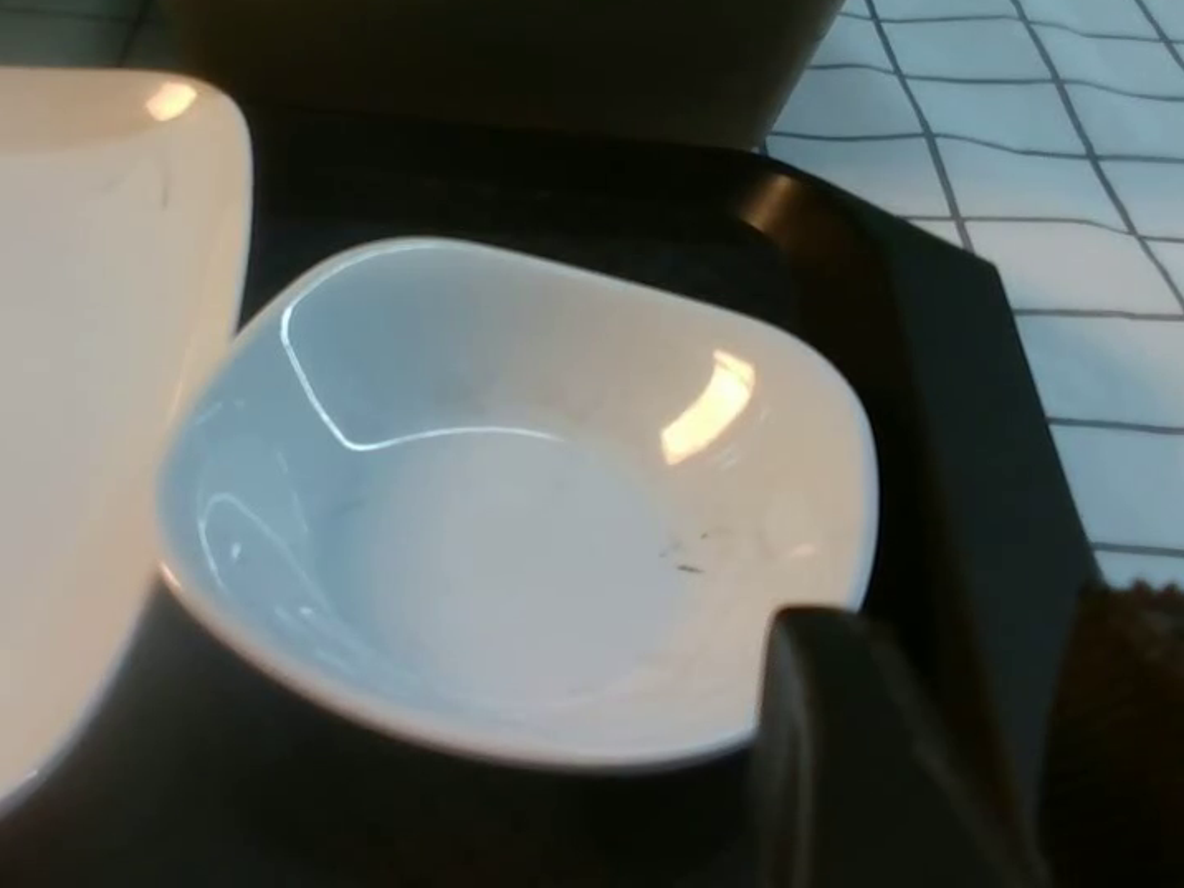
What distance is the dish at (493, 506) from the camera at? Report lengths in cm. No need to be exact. Estimated at 31 cm.
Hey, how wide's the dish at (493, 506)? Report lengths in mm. I'd estimate 129 mm.
